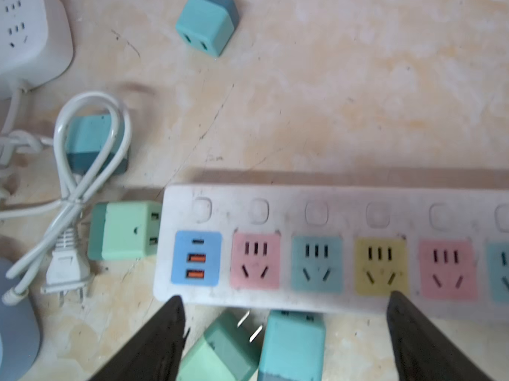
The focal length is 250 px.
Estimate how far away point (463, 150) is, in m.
0.20
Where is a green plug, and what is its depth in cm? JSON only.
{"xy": [218, 357], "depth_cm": 16.7}
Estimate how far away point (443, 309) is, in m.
0.16
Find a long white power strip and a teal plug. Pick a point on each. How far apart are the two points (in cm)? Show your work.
Long white power strip: pixel (378, 216), depth ≈ 17.1 cm
Teal plug: pixel (293, 353), depth ≈ 16.4 cm
Difference in the image plane ≈ 10.1 cm
Depth difference = 17.1 − 16.4 = 0.7 cm
Distance = √(difference in the image plane² + depth difference²) = √(10.1² + 0.7²) = 10.1 cm
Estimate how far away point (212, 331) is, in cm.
17.0
